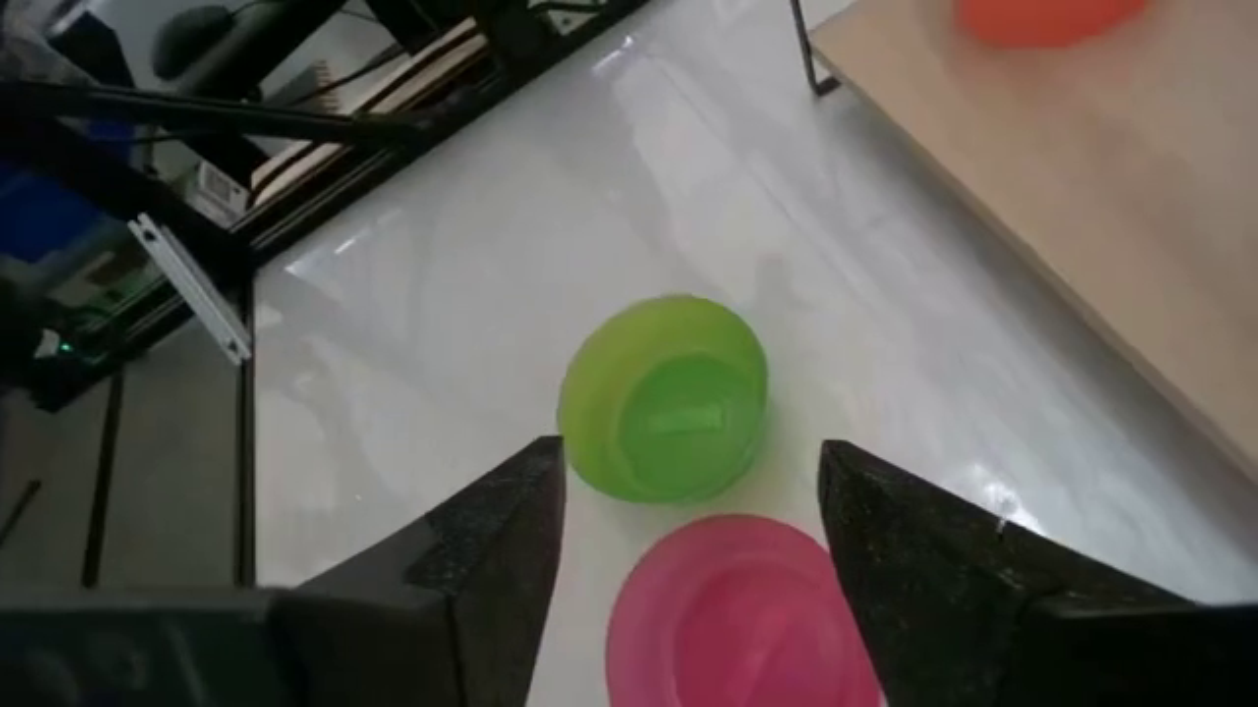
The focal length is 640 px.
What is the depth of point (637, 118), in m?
0.525
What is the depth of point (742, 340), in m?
0.354
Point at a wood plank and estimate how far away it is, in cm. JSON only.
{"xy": [1089, 140], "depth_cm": 30.3}
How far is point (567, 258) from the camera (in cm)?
48.6
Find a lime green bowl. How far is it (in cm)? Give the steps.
Pixel: (665, 381)
Edge pixels: (561, 398), (765, 398)
Apparent span = 765 − 561 = 204 px
Physical span ≈ 11.6 cm
Depth = focal length × physical span ÷ apparent span = 640 × 11.6 ÷ 204 = 36.4 cm
